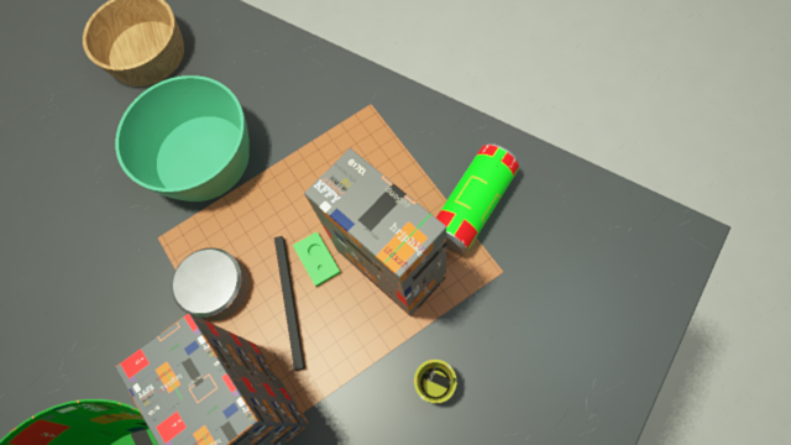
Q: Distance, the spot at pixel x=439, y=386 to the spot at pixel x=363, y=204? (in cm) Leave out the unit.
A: 25
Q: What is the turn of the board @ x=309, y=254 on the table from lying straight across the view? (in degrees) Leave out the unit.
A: 59
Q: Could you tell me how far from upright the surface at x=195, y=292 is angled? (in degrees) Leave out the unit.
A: 90
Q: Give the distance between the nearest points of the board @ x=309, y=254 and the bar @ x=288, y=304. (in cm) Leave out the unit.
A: 1
